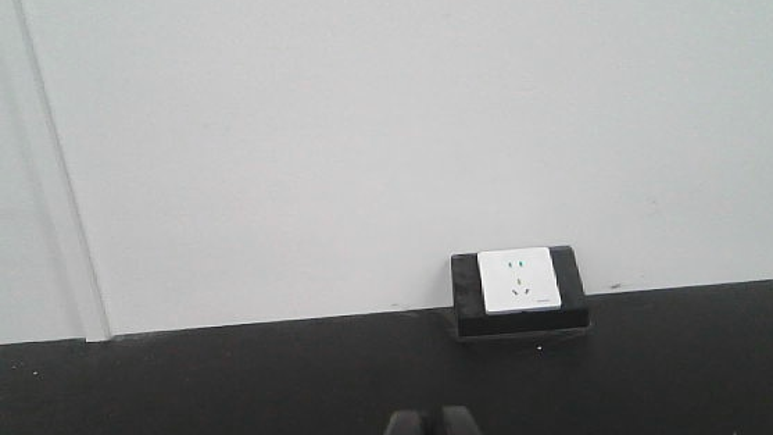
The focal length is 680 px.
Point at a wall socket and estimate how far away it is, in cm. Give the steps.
Position in the image: (519, 282)
Opposite edges: (482, 283), (556, 276)
Apparent size = sqrt((556 - 482)^2 + (283 - 276)^2) = 74 px
True size: about 8.5 cm
Distance = focal length * true size / apparent size = 680 * 8.5 / 74 = 78.1 cm
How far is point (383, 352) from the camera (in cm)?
73.7
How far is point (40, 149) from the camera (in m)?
0.74
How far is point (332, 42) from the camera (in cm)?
71.6
